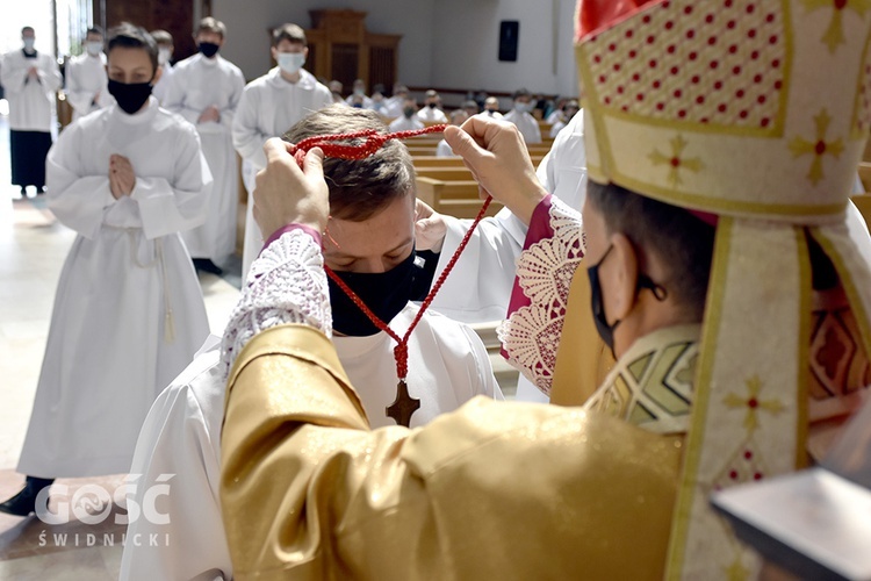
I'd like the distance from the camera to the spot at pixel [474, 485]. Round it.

About 140 centimeters from the camera.

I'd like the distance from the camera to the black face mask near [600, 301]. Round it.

About 148 centimeters from the camera.

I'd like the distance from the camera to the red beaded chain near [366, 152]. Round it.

About 193 centimeters from the camera.

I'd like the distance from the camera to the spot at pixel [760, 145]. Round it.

About 137 centimeters from the camera.

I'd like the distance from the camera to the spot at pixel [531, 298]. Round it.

About 201 centimeters from the camera.

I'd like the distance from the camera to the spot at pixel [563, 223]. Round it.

About 198 centimeters from the camera.

